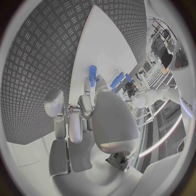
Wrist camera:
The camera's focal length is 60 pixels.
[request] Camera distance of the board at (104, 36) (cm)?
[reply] About 6.6 cm from the camera.
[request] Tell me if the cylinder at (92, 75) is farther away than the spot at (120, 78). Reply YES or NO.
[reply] NO
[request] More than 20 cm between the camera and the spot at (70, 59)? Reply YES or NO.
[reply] NO
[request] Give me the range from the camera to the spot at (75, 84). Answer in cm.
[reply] Around 11.6 cm.
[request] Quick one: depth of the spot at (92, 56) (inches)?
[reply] Roughly 3.5 in.
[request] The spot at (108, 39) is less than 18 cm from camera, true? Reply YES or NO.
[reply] YES
